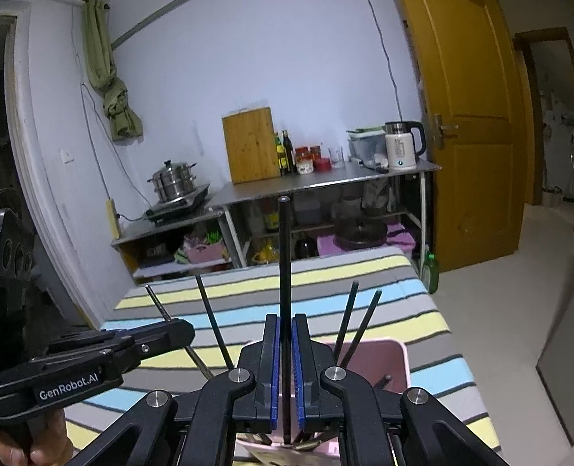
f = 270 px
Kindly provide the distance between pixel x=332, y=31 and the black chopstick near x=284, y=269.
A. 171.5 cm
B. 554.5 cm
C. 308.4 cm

A. 171.5 cm

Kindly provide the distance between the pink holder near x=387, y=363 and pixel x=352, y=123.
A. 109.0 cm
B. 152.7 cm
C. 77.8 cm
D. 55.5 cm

B. 152.7 cm

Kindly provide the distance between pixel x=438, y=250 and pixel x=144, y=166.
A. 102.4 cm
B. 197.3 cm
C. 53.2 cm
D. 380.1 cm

B. 197.3 cm

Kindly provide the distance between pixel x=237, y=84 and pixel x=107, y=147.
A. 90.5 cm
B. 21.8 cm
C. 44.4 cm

A. 90.5 cm

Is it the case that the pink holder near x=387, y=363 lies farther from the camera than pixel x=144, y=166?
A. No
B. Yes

A. No

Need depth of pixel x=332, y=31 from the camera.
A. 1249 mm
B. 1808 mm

A. 1249 mm

